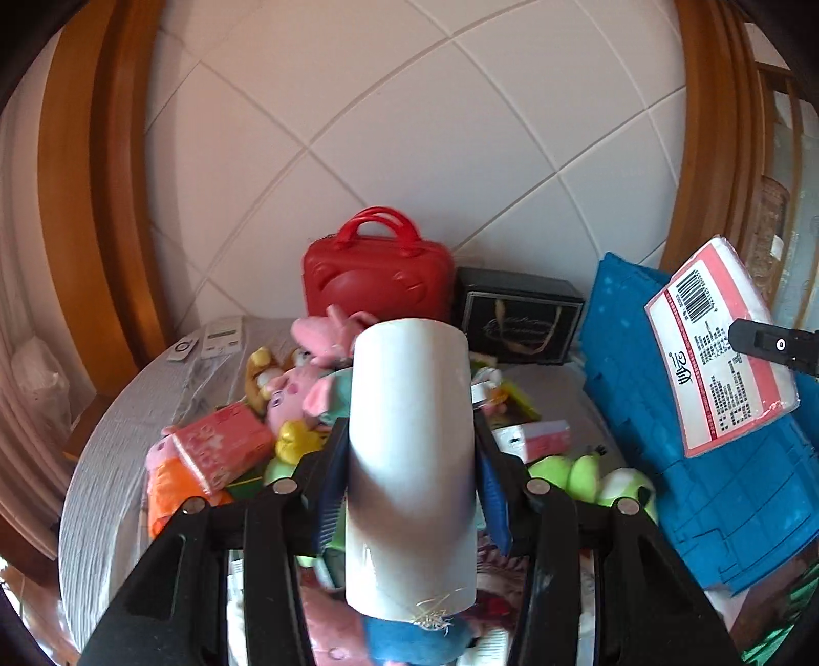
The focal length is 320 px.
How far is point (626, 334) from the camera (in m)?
0.419
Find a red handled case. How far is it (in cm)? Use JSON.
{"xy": [376, 279], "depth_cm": 54.7}
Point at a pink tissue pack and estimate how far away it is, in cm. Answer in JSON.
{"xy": [225, 451], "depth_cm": 31.7}
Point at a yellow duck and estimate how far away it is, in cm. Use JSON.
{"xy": [295, 441], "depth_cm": 33.0}
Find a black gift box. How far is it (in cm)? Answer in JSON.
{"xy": [517, 320], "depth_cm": 61.4}
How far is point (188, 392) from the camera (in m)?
0.511
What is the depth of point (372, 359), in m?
0.109
